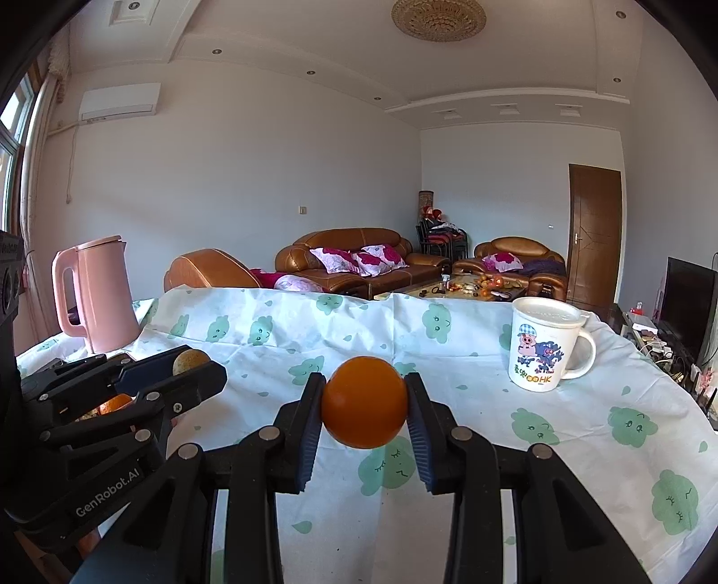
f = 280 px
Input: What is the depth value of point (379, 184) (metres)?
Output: I'd say 3.70 m.
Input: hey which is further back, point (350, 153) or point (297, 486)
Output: Point (350, 153) sits farther back.
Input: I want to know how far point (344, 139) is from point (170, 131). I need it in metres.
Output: roughly 2.16 m
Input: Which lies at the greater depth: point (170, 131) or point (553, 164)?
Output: Point (553, 164) is more distant.
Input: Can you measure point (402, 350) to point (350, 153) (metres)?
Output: Roughly 3.51 m.
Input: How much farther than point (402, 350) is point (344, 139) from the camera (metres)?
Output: 2.69 m more distance.
